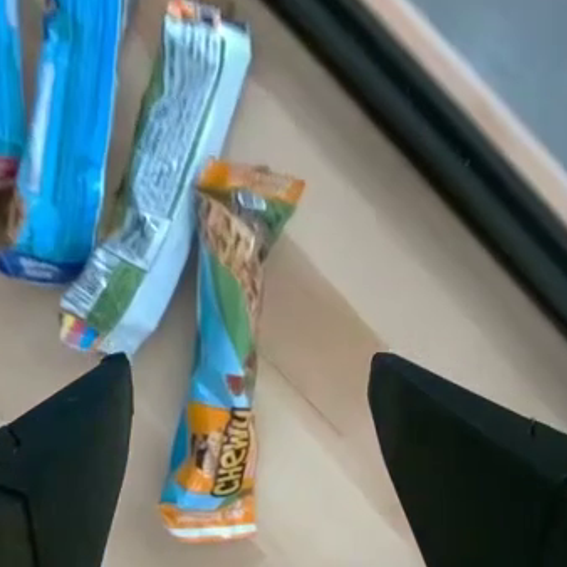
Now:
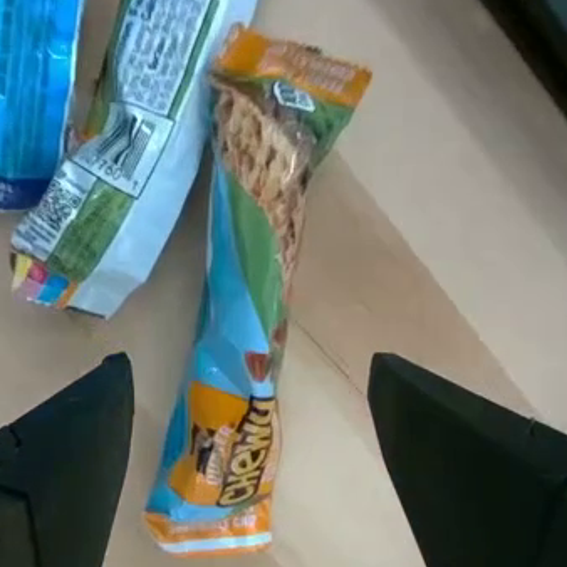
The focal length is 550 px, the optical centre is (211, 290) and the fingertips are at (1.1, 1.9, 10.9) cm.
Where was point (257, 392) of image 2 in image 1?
[236, 404]
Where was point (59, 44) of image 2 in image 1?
[92, 171]
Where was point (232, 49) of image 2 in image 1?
[208, 172]
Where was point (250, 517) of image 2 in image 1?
[238, 511]
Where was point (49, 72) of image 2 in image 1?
[86, 190]
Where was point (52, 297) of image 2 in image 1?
[88, 344]
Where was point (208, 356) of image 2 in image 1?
[201, 383]
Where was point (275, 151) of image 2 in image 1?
[240, 236]
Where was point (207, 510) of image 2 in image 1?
[204, 500]
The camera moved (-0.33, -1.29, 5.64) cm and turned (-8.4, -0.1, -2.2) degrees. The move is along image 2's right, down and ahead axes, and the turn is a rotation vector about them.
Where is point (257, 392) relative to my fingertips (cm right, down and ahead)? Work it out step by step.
Match in image 1: (236, 404)
Lens distortion: small
Without the rotation = (236, 404) rotated by (8.4, 0.1, 2.2) degrees = (234, 323)
Parallax in y = 323 - 392 = -69 px
Pixels from centre = 323 - 290 = 33 px
Depth = (focal length * move down - pixels from centre * move ahead) / parallax = (550 * (-1.29) - 33 * 5.64) / (-69) = (-709.5 - 186.12) / (-69) = -895.62 / (-69) = 13.0 cm
Right of the camera = (x - centre x) * depth / focal length = (257 - 211) * 13.0 / 550 = 1.1 cm
Down from the camera = (y - centre y) * depth / focal length = (392 - 290) * 13.0 / 550 = 2.4 cm
From the fingertips = (right, down, depth) - fingertips = (1.1, 2.4, 13.0) - (1.1, 1.9, 10.9) = (0.0, 0.5, 2.1) cm
Between the fingers? no
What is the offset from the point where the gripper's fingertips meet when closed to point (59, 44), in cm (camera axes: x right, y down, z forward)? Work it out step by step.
Match in image 1: (92, 171)
Lens distortion: small
Without the rotation = (92, 171) rotated by (8.4, 0.1, 2.2) degrees = (94, 78)
Parallax in x = 94 - 59 = 35 px
Pixels from centre = 94 - 211 = -117 px
Depth = (focal length * move right - pixels from centre * move ahead) / parallax = (550 * (-0.33) - (-117) * 5.64) / 35 = (-181.5 - (-659.88)) / 35 = 478.38 / 35 = 13.7 cm
Right of the camera = (x - centre x) * depth / focal length = (59 - 211) * 13.7 / 550 = -3.8 cm
Down from the camera = (y - centre y) * depth / focal length = (44 - 290) * 13.7 / 550 = -6.1 cm
From the fingertips = (right, down, depth) - fingertips = (-3.8, -6.1, 13.7) - (1.1, 1.9, 10.9) = (-4.9, -8.0, 2.8) cm
Between the fingers? no
